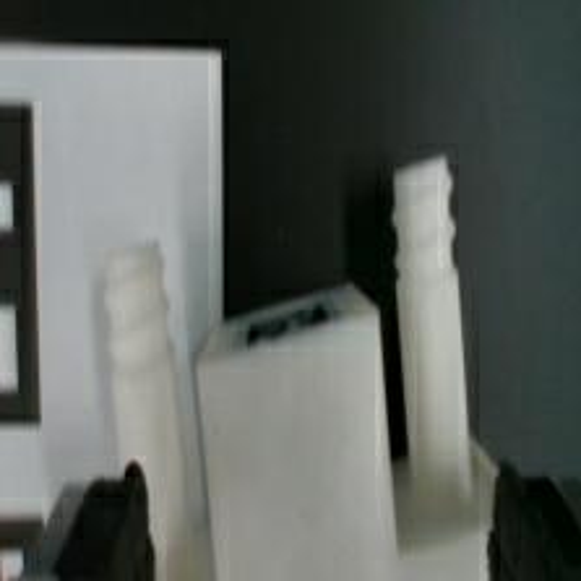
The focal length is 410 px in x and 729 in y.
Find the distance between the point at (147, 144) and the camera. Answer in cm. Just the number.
11.4
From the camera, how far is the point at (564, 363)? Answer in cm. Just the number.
12.4
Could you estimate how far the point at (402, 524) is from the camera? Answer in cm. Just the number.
9.2
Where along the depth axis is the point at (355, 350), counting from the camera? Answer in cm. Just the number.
8.3
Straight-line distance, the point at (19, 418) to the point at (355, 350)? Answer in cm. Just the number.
9.6
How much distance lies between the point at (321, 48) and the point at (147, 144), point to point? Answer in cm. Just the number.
5.1
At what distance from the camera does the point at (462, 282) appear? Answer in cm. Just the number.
12.1
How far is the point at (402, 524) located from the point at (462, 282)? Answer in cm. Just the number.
4.9
